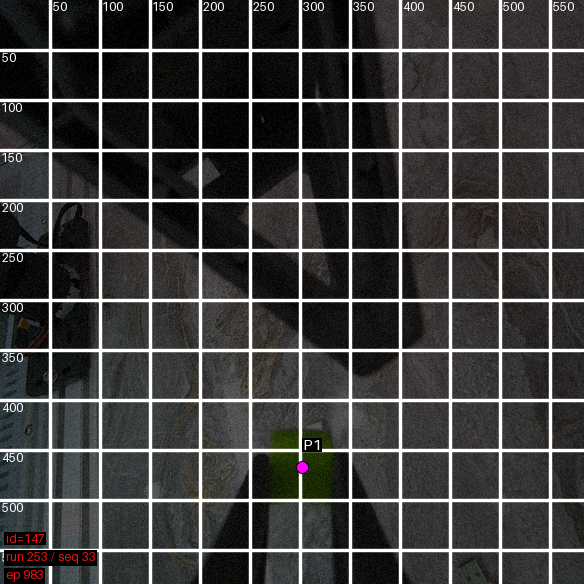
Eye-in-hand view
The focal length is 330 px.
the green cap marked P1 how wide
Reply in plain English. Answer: The green cap marked P1: about 1.7 cm.
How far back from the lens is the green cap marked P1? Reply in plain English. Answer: Close to 8.9 cm.
